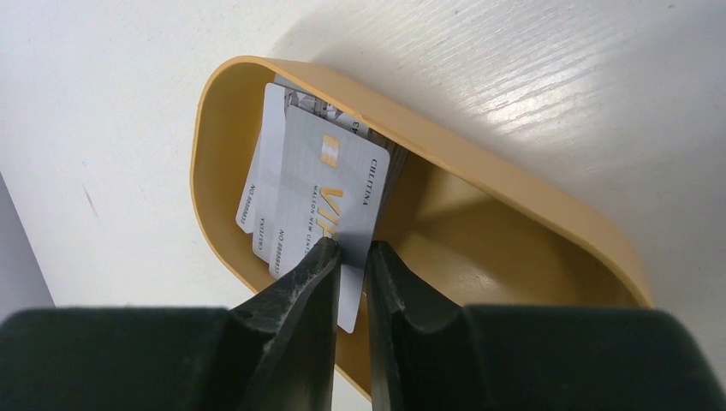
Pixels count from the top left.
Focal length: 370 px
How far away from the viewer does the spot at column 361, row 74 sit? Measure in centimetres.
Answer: Roughly 16.3 centimetres from the viewpoint.
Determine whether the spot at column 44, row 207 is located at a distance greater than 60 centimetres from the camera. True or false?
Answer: False
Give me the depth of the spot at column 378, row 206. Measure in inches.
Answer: It's 5.3 inches away.
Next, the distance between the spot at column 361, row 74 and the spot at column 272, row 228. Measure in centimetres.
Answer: Roughly 8.1 centimetres in a straight line.
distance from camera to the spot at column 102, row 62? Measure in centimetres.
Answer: The camera is 29.0 centimetres from the spot at column 102, row 62.
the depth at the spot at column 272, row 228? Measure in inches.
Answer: About 6.8 inches.
